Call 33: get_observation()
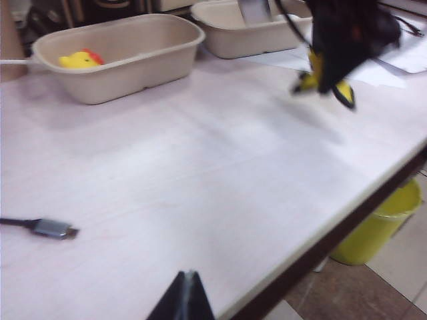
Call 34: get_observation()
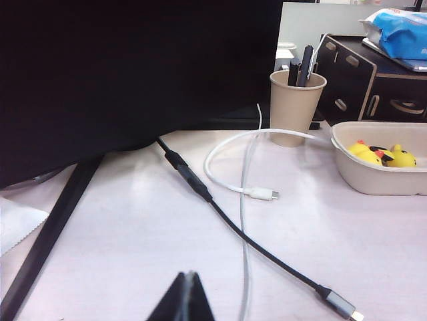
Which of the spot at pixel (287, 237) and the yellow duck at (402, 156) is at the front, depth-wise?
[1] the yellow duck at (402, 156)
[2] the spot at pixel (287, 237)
[2] the spot at pixel (287, 237)
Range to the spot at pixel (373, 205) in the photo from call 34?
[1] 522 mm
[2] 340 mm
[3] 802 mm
[2] 340 mm
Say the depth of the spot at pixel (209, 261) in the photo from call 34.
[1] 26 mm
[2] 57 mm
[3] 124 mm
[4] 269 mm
[4] 269 mm
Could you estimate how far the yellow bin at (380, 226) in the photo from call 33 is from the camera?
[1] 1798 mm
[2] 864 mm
[2] 864 mm
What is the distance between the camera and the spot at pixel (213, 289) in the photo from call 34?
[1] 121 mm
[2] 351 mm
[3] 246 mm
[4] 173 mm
[3] 246 mm
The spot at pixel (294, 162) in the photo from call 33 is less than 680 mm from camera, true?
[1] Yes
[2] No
[1] Yes
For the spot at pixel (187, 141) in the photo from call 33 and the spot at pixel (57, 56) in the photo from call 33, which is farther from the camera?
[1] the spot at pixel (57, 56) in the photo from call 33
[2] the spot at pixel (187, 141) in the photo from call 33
[1] the spot at pixel (57, 56) in the photo from call 33
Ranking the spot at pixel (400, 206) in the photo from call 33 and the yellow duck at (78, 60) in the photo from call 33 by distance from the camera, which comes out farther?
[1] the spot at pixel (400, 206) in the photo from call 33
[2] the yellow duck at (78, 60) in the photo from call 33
[1] the spot at pixel (400, 206) in the photo from call 33
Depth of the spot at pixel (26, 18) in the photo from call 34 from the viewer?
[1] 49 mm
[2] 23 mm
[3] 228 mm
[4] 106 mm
[3] 228 mm
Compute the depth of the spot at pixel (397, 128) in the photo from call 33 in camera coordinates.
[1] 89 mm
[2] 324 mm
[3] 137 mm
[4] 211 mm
[2] 324 mm
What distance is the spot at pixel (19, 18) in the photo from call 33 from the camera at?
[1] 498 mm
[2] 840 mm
[1] 498 mm
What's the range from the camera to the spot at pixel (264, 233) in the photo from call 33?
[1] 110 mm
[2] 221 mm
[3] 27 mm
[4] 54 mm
[2] 221 mm
